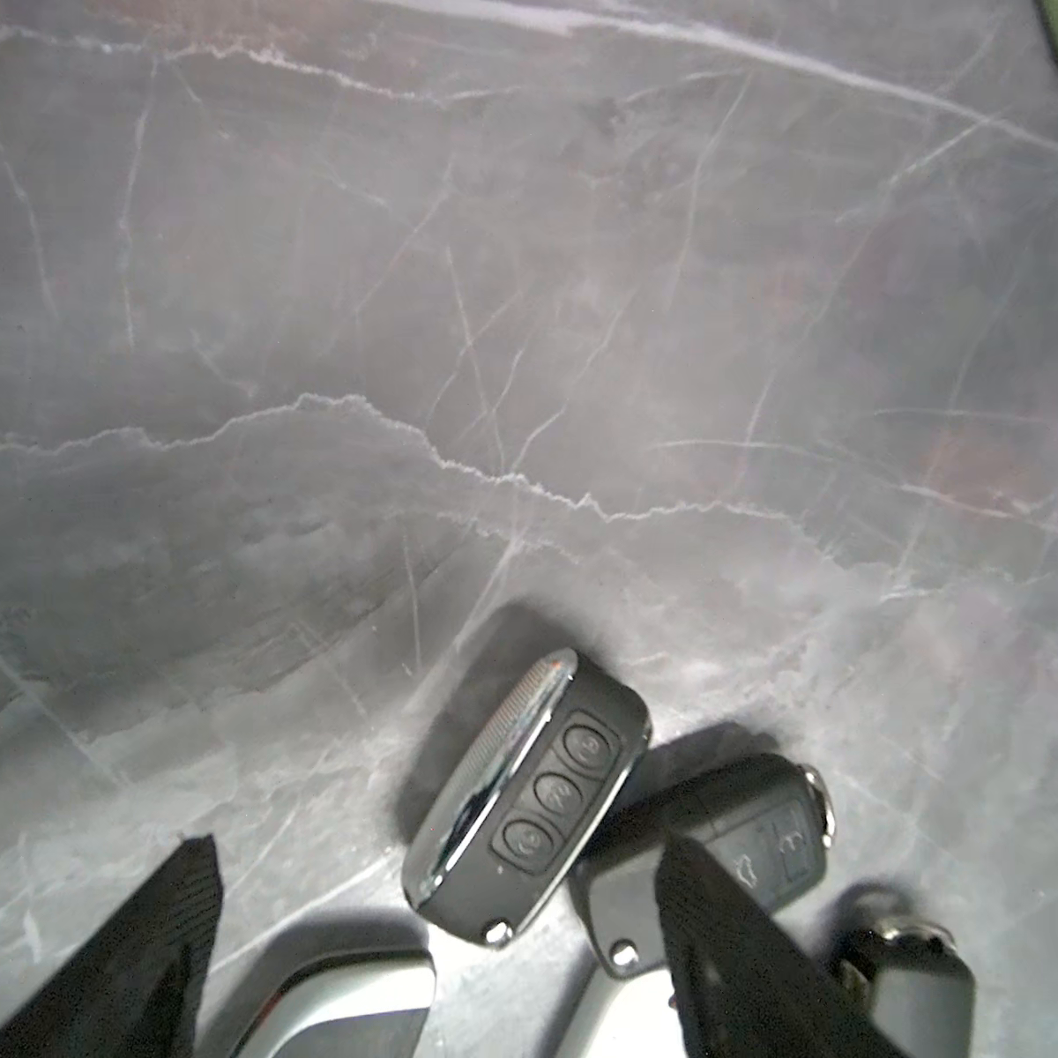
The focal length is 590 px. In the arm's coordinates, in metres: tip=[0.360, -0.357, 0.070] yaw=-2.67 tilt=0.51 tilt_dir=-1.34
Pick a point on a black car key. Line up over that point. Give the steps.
Black car key: pixel (522, 802)
Where the gripper would land: (424, 752)
Gap right in the image ≈ 0.021 m
Gap up in the image ≈ -0.007 m
Image right, in the arm's axes = (cos(yaw), sin(yaw)) = (cos(-2.67), sin(-2.67)) = (-0.891, -0.454)
Image up, in the arm's axes = (-sin(yaw), cos(yaw)) = (0.454, -0.891)
Move = gap right · image right + gap up · image up = 0.021 · (-0.891, -0.454) + (-0.007) · (0.454, -0.891) = (-0.022, -0.003) m
New position = tip + move = (0.360, -0.357) + (-0.022, -0.003) = (0.338, -0.360) m
Length of the move = √((-0.022)² + (-0.003)²) = 0.022 m
Lined up to begin with (within 0.02 m)? 0.022 ≥ 0.02, so no
